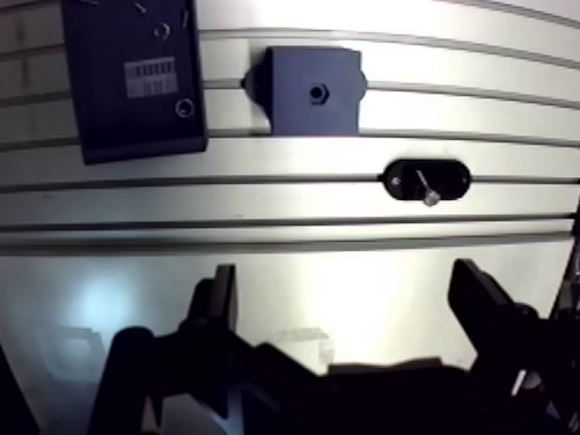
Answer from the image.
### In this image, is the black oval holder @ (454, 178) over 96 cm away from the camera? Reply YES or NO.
NO.

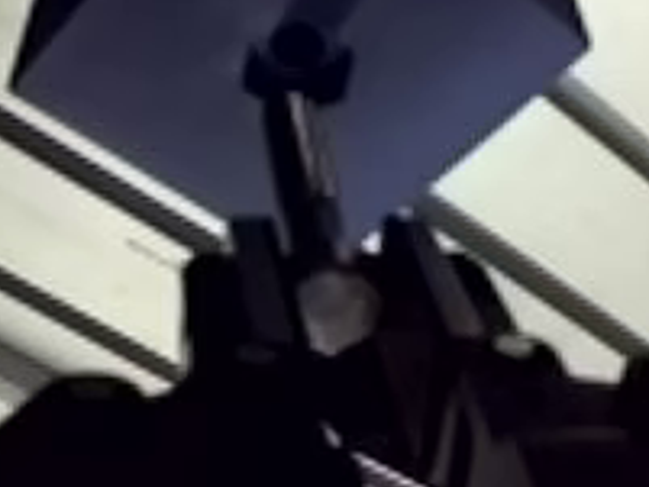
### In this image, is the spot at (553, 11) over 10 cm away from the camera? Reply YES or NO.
YES.

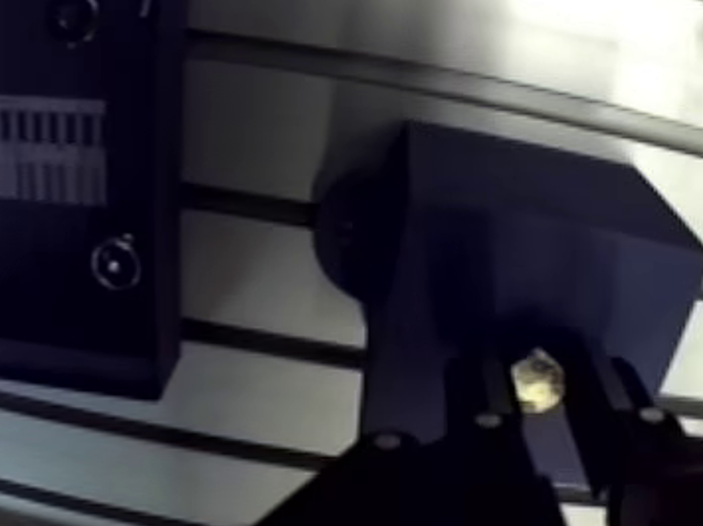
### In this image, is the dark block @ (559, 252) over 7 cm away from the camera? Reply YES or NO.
YES.

